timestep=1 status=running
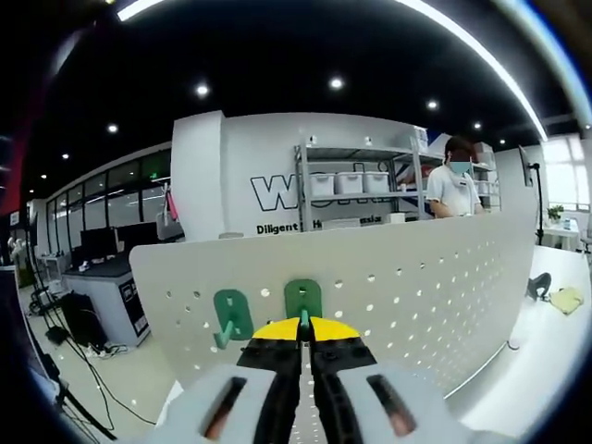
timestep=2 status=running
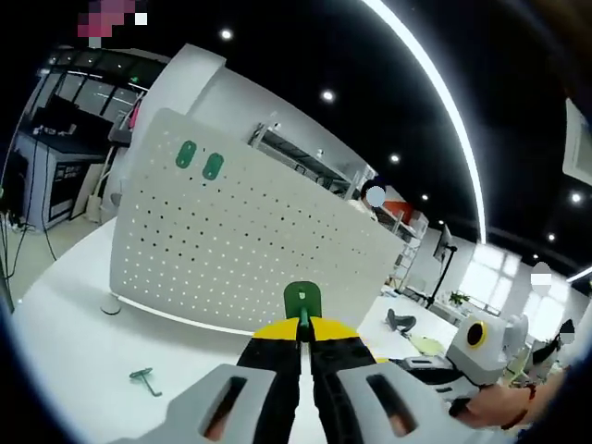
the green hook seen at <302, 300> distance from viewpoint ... 12 centimetres.
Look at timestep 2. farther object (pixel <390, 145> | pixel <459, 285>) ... Pixel <459, 285>.
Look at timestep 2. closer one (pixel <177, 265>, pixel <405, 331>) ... Pixel <177, 265>.
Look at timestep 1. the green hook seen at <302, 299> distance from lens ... 13 centimetres.
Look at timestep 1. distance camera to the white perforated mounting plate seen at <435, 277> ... 15 centimetres.
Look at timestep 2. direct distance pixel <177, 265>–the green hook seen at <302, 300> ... 28 centimetres.
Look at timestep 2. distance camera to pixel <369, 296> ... 56 centimetres.
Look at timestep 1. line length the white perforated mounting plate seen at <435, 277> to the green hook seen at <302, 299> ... 12 centimetres.
